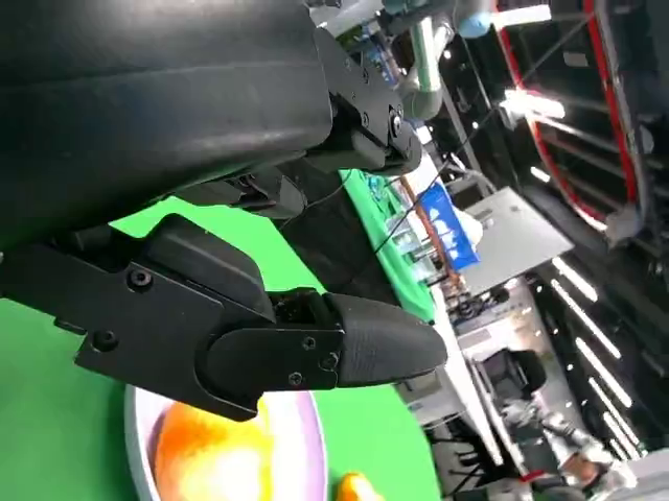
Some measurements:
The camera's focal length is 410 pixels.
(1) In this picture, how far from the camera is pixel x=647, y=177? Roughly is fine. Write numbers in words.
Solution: Four hundred twelve centimetres.
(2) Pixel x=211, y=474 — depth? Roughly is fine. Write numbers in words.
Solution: Twenty centimetres.
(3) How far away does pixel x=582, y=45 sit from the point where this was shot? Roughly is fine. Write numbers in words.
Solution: Four hundred thirty-four centimetres.
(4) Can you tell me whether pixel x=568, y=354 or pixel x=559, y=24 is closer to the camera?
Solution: Pixel x=559, y=24.
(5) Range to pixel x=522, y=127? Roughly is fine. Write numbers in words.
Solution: Six hundred centimetres.
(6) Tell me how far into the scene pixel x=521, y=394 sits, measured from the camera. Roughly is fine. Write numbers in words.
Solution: Three hundred six centimetres.
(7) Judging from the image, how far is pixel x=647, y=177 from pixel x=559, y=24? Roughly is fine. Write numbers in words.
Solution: One hundred ninety-five centimetres.
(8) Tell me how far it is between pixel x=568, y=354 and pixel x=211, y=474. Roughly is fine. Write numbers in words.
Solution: Six hundred twenty-one centimetres.
